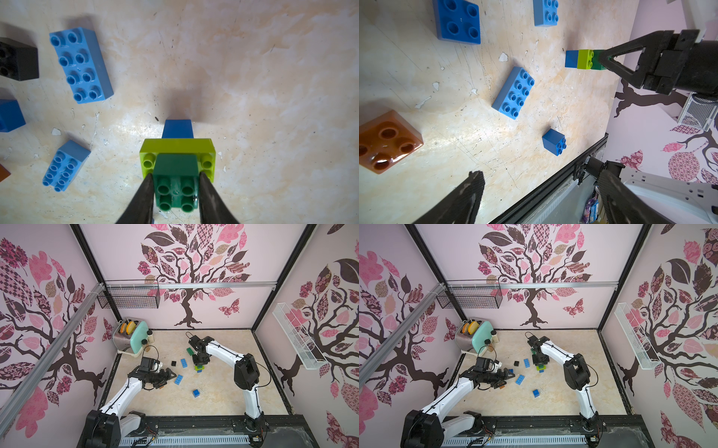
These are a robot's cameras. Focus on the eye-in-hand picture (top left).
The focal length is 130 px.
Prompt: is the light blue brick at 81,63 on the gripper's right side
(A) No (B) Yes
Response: (A) No

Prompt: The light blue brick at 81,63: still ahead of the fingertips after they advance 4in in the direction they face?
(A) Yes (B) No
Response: (B) No

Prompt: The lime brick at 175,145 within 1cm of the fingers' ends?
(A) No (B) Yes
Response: (A) No

